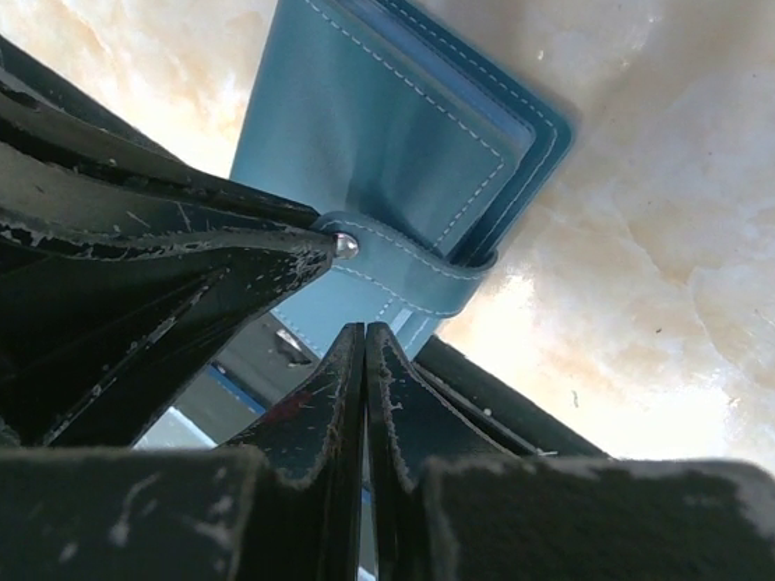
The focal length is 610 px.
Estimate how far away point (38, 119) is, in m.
0.094
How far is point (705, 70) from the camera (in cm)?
11.6
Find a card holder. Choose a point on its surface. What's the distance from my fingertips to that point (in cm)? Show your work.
Where the fingertips would meet: pixel (367, 333), depth ≈ 14.9 cm
Card holder: pixel (401, 137), depth ≈ 14.0 cm
Forward = object depth - fingertip depth = 14.0 - 14.9 = -0.9 cm
Right of the fingertips ≈ 0.8 cm
Down from the fingertips ≈ -4.6 cm
Straight-line distance = sqrt(forward^2 + right^2 + down^2) = sqrt((-0.9)^2 + 0.8^2 + (-4.6)^2) = 4.8 cm
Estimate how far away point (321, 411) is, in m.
0.089
